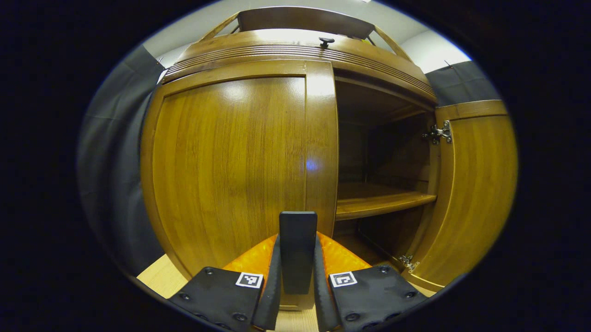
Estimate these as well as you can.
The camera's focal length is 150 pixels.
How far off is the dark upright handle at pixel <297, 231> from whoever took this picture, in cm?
Maybe 11.8 centimeters.
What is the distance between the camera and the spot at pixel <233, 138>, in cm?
I'd estimate 15.1 centimeters.
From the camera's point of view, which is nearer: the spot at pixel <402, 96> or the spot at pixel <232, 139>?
The spot at pixel <232, 139> is nearer.
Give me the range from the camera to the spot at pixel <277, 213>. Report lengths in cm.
Depth: 15.8 centimeters.
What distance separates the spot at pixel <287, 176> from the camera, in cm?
It's roughly 15.8 centimeters from the lens.
